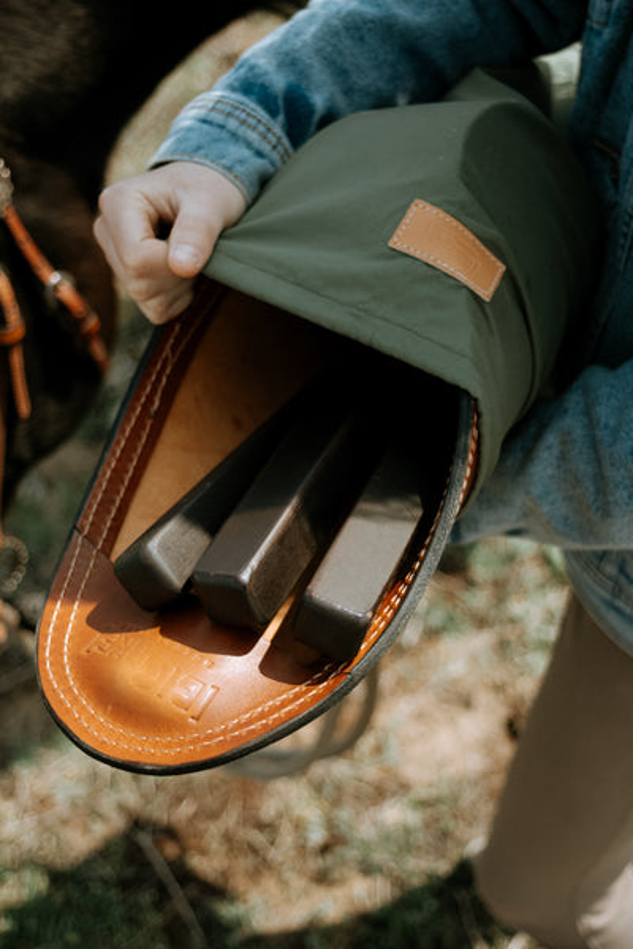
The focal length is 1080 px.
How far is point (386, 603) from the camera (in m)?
0.617
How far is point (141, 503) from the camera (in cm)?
70.5
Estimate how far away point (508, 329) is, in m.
0.630
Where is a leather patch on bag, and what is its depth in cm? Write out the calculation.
Position in the image: (448, 247)
Endpoints: (404, 217), (497, 282)
Span in the image = sqrt((497 - 404)^2 + (282 - 217)^2) = 113 px
Actual span: about 6.5 cm
Distance from the camera = focal length * actual span / span in the image = 1080 * 6.5 / 113 = 62.1 cm
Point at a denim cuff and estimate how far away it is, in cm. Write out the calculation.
Position in the image: (227, 141)
Endpoints: (173, 125), (288, 157)
Span in the image = sqrt((288 - 173)^2 + (157 - 125)^2) = 119 px
Actual span: about 7.9 cm
Distance from the camera = focal length * actual span / span in the image = 1080 * 7.9 / 119 = 71.7 cm
